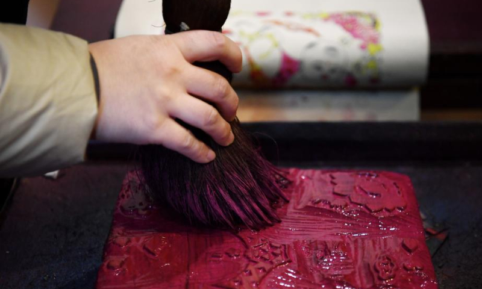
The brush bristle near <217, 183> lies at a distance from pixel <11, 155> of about 0.164 metres.
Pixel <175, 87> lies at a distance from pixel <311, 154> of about 0.304 metres.
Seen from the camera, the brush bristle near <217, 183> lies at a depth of 0.658 metres.
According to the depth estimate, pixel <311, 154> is 0.875 metres from the camera.
